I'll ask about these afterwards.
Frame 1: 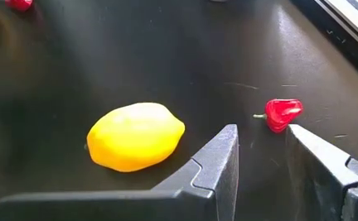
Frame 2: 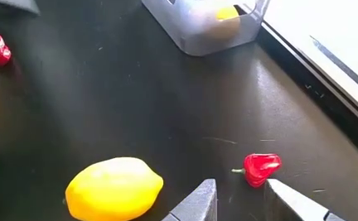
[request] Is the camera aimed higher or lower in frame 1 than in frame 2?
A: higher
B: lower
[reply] B
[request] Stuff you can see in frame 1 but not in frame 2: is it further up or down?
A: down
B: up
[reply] A
